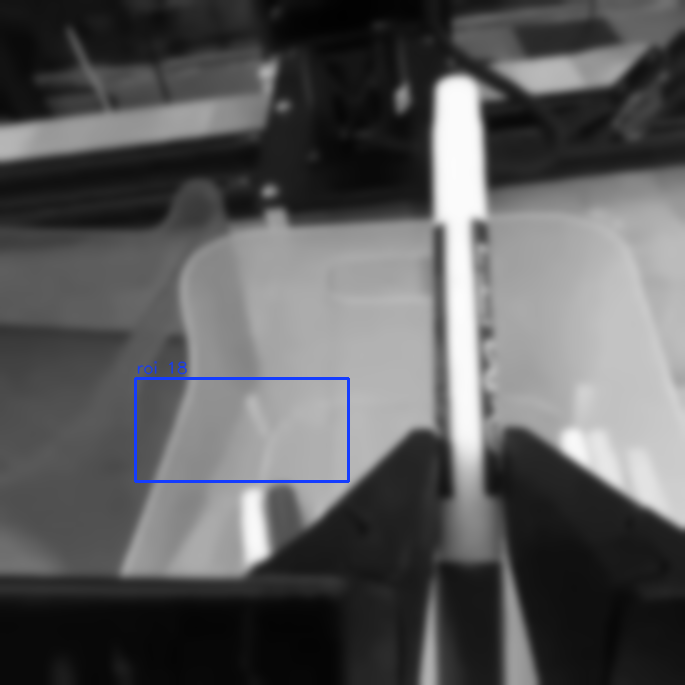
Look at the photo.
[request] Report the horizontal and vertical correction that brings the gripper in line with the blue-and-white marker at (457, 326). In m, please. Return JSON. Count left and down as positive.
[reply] {"left_m": 0.00, "down_m": -0.02}
